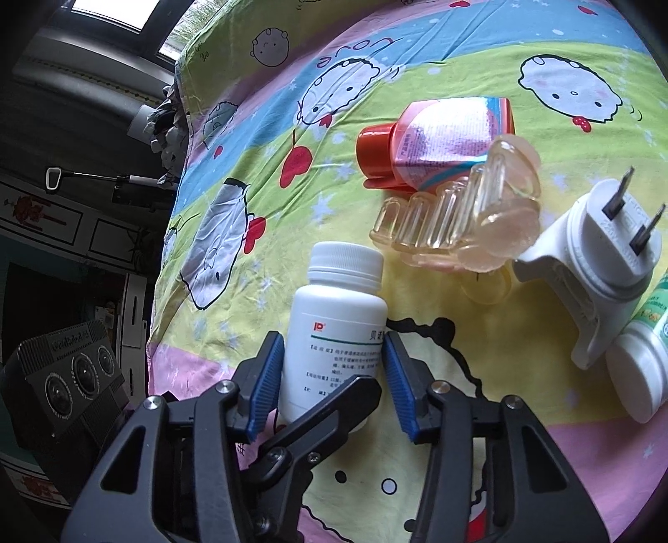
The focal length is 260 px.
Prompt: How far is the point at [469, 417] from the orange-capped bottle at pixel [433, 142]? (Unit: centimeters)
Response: 10.4 cm

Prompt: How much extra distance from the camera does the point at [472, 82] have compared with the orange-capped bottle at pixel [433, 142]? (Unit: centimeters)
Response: 2.7 cm

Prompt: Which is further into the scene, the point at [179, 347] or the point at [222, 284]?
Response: The point at [179, 347]

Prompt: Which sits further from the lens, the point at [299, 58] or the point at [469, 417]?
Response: The point at [299, 58]

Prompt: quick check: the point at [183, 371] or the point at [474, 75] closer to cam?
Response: The point at [474, 75]

